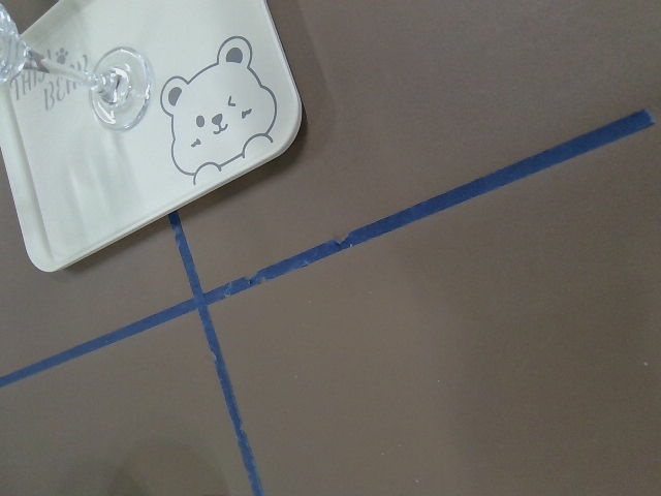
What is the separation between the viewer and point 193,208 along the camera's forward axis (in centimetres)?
38.4

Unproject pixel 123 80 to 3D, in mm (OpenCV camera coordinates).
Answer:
(-178, -142, 407)

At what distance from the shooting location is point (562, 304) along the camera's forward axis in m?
0.276

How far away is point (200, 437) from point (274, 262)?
159mm

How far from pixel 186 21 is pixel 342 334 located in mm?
276

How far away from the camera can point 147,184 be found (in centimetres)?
40.1

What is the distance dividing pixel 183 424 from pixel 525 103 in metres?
0.349

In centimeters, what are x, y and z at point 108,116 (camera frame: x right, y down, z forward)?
(-19.5, -11.4, 41.7)

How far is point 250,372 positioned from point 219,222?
118mm

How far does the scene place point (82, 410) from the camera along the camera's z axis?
0.443 metres

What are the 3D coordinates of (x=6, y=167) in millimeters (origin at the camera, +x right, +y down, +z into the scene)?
(-320, -77, 468)

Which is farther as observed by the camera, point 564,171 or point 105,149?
point 105,149

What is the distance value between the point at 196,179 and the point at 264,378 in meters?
0.164

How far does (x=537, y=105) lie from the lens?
0.279 meters

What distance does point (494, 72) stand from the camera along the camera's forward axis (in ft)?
0.946

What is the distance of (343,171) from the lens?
33.0 cm

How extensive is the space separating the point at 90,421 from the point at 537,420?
1.255ft

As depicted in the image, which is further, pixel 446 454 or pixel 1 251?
pixel 1 251

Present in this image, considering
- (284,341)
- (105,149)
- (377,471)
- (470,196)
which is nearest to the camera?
(470,196)

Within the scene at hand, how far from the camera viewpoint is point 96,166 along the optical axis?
426mm

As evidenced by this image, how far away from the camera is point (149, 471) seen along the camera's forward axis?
0.410m

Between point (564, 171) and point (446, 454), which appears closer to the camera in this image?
point (564, 171)

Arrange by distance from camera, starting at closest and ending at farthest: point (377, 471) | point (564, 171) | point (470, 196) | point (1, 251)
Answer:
point (564, 171), point (470, 196), point (377, 471), point (1, 251)
